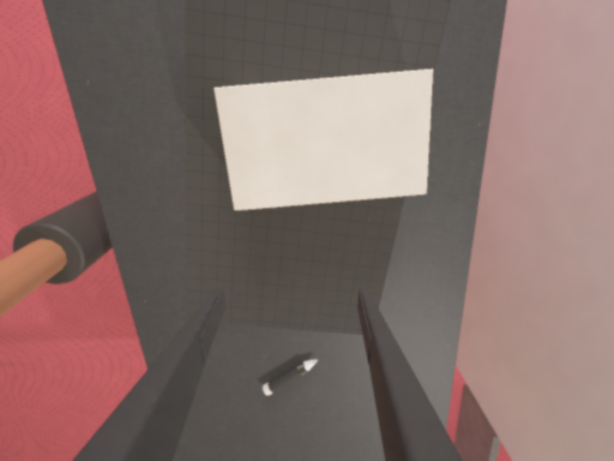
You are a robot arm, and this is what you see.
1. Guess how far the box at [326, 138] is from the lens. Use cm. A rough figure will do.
35 cm.
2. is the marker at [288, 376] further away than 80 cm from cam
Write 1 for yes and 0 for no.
0
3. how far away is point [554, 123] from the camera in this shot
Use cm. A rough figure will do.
72 cm.
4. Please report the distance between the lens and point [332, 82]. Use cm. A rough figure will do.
33 cm.
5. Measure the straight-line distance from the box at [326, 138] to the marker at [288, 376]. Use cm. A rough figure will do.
38 cm.
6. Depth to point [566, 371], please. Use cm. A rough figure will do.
73 cm.
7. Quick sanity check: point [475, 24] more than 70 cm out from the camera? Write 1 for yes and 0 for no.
0
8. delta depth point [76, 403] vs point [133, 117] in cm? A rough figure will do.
121 cm.
